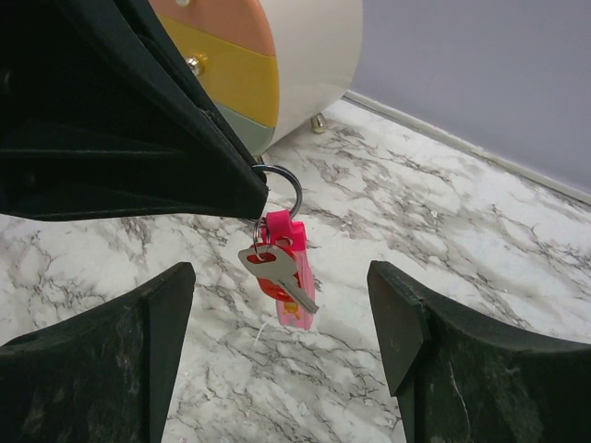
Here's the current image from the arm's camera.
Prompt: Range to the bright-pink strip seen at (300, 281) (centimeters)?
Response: 16.4cm

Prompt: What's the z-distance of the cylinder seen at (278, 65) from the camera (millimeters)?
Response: 360mm

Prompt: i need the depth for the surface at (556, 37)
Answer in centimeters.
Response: 42.9cm

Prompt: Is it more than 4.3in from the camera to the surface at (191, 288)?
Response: Yes

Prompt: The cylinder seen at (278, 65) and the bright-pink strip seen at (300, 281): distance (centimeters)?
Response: 26.9cm

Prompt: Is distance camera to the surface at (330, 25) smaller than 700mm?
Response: Yes

